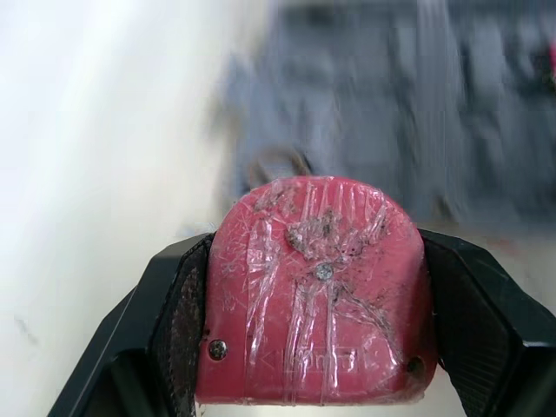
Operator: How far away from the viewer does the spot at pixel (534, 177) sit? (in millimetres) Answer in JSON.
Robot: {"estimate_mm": 198}
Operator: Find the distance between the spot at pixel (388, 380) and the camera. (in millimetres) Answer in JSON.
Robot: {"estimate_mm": 75}
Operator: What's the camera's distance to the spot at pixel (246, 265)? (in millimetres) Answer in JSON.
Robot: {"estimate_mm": 84}
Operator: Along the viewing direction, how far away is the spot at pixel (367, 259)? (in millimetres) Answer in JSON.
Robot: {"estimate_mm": 84}
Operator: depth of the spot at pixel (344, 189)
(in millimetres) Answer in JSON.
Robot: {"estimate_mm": 92}
